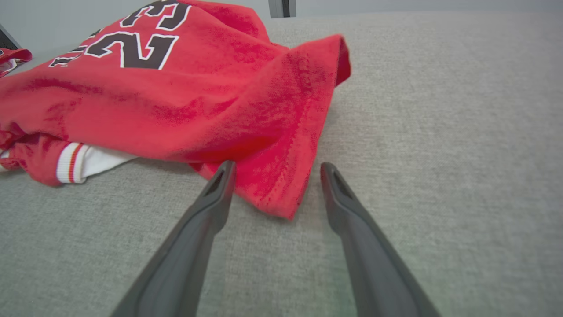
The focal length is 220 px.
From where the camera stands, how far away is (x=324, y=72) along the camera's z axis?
0.090m

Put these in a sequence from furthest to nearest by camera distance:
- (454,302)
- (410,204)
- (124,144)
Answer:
(124,144)
(410,204)
(454,302)

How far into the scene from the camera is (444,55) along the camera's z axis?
18.0 centimetres

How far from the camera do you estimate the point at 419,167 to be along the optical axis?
0.372 ft

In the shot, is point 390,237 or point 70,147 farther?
point 70,147

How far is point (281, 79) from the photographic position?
0.093m

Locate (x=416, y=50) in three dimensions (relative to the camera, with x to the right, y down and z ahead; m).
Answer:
(0.122, -0.095, 0.190)

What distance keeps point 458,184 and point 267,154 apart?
9.7 cm

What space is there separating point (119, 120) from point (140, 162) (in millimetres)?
29

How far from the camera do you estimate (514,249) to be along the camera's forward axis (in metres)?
0.086

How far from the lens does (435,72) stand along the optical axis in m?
0.164

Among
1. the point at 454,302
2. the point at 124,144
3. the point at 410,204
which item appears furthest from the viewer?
the point at 124,144

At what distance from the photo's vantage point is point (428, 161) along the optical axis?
11.5 cm

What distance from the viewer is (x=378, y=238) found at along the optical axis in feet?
0.224

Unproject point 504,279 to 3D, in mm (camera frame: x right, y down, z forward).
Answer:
(89, 49, 81)

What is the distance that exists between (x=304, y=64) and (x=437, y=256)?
0.098m

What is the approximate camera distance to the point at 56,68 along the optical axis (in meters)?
0.150

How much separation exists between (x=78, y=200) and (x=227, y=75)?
123 millimetres

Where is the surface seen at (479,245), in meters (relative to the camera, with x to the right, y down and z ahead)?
(0.085, 0.038, 0.089)

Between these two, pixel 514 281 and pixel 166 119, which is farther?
pixel 166 119

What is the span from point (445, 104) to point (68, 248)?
0.791ft

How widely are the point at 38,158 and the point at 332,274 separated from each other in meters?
0.195

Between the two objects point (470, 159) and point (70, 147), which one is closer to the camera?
point (470, 159)
